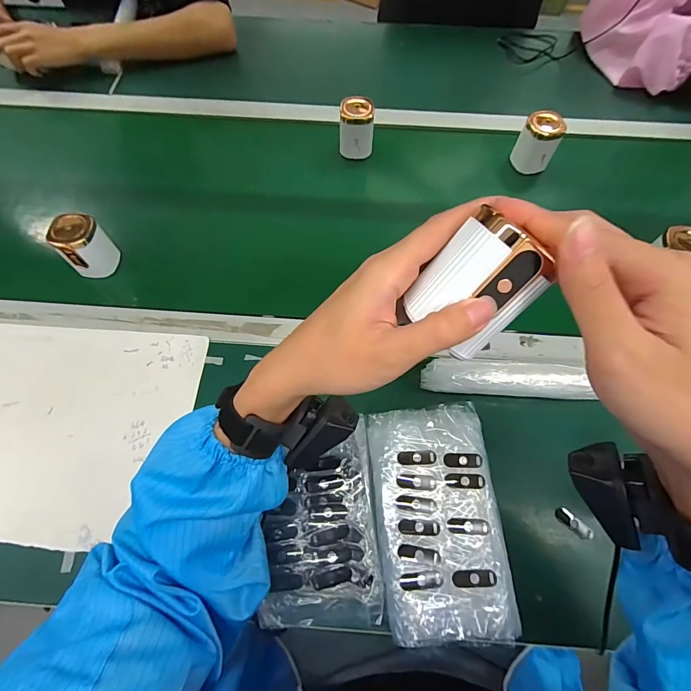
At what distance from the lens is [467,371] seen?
45.1cm

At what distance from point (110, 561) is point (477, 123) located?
0.76m

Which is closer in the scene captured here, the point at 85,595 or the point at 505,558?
the point at 85,595

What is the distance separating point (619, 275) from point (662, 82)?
2.733ft

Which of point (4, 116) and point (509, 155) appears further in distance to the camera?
point (4, 116)

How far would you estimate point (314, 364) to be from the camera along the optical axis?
227 mm

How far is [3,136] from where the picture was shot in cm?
84.6

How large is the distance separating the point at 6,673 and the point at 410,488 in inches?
12.92

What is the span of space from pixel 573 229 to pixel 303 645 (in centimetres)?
59.6

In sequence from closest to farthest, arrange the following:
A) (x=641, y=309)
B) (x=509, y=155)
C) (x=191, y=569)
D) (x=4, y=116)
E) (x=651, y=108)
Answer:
1. (x=641, y=309)
2. (x=191, y=569)
3. (x=509, y=155)
4. (x=651, y=108)
5. (x=4, y=116)

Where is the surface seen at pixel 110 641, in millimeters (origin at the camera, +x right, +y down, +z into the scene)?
(-154, 194, 254)

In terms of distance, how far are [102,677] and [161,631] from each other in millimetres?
39

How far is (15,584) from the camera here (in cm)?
38.5

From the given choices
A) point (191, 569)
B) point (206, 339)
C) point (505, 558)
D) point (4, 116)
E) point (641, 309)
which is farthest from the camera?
point (4, 116)

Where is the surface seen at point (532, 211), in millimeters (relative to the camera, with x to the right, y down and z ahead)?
(102, -73, 211)

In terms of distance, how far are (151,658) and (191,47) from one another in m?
0.96

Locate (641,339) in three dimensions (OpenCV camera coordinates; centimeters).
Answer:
(12.8, -0.2, 16.8)

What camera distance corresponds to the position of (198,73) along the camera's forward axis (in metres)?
0.82

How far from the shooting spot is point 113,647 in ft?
0.82

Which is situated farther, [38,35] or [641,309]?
[38,35]

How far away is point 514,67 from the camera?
0.80 m

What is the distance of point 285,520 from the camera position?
0.41 meters

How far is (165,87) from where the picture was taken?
80.5cm
